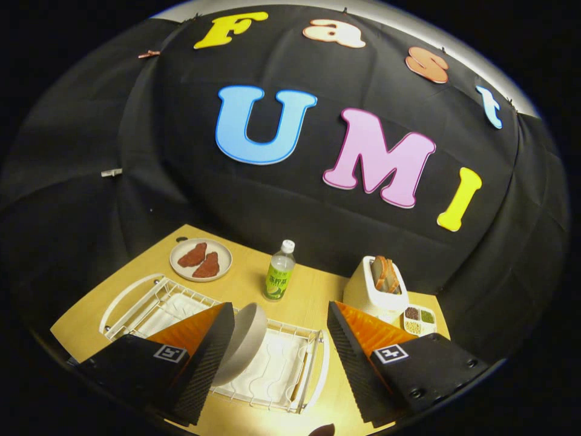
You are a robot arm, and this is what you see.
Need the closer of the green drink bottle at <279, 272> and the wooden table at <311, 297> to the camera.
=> green drink bottle
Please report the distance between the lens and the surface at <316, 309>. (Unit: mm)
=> 504
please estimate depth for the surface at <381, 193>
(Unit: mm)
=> 631
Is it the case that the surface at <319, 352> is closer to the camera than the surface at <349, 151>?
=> yes
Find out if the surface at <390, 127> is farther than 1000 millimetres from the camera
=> no
